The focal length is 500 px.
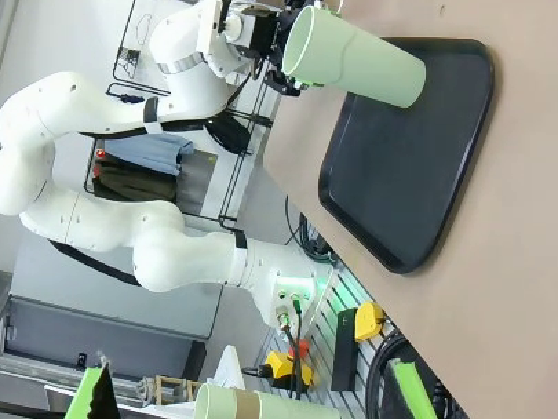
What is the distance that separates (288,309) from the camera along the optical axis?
102.1 cm

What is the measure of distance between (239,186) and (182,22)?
384.5 cm

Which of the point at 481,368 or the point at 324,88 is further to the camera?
the point at 324,88

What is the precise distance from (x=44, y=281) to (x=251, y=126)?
244.6cm

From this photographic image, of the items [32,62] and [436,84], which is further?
[32,62]

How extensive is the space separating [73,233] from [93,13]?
355.0 cm

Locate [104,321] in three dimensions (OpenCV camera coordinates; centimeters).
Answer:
(-170.4, 109.2, 458.6)

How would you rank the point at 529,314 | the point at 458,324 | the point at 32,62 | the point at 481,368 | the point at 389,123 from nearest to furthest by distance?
1. the point at 529,314
2. the point at 481,368
3. the point at 458,324
4. the point at 389,123
5. the point at 32,62

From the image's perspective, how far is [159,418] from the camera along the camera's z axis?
3.223ft

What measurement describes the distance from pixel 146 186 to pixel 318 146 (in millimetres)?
3278

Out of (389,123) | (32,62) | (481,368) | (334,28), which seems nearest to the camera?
(481,368)

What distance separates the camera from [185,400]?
339.4cm

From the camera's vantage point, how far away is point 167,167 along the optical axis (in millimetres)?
3904

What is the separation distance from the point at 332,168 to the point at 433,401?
37.7cm

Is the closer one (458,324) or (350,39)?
(458,324)

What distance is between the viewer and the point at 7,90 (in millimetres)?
3855

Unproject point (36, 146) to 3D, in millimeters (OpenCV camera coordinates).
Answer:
(-466, -126, 882)

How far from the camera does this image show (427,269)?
1.625ft

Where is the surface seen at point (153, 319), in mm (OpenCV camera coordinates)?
(-1209, 1058, 4649)

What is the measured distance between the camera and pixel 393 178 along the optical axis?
0.600m

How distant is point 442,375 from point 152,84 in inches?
155.84

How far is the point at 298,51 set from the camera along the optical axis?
1.930ft

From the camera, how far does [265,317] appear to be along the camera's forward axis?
106.3 cm
